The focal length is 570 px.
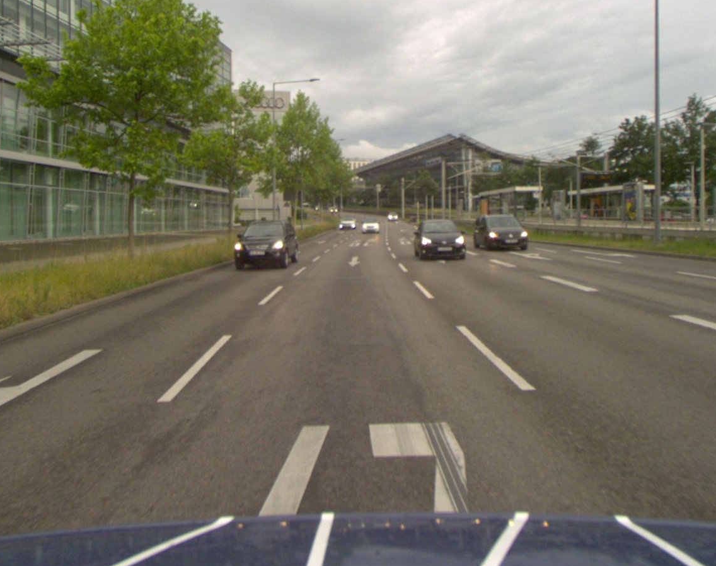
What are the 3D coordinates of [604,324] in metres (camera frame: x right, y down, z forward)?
(3.55, 0.58, 8.68)

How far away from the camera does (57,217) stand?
3030 centimetres

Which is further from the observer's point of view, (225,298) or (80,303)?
(225,298)

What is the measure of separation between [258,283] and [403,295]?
482 cm

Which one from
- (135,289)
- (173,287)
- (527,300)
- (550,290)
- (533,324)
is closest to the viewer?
(533,324)

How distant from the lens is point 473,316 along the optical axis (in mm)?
9783

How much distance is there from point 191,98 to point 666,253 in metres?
16.7

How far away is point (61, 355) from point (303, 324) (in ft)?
11.8

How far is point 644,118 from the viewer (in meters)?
69.5

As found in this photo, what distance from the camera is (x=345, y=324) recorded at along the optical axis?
9.28 metres

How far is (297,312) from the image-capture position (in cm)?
1055

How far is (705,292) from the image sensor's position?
1163 centimetres

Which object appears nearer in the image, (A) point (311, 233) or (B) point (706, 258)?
(B) point (706, 258)

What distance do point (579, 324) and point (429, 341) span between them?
8.18ft

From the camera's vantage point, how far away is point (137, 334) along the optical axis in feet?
29.2

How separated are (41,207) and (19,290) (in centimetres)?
2237

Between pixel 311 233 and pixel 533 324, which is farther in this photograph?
pixel 311 233

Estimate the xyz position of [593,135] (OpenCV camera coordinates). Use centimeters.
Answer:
(3193, -2021, 7859)

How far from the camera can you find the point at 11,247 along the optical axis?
2425 cm

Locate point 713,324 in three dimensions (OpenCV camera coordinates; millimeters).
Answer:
(5017, 561, 8529)

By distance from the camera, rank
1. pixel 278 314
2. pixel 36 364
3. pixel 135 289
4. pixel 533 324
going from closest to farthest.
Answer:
pixel 36 364, pixel 533 324, pixel 278 314, pixel 135 289

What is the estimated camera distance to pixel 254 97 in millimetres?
28465

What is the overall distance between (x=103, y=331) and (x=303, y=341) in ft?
11.6
